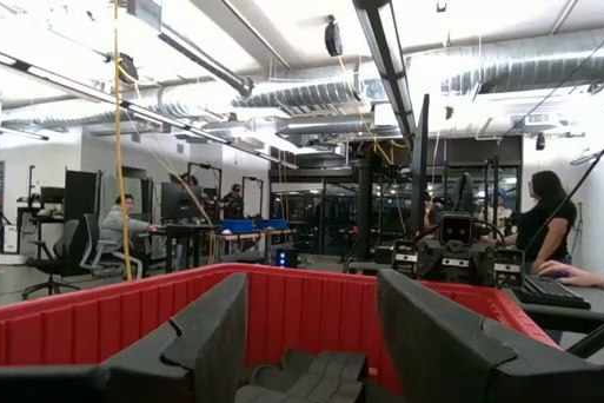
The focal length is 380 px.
gap fingertips the slides at (305, 377) (mm) = 395
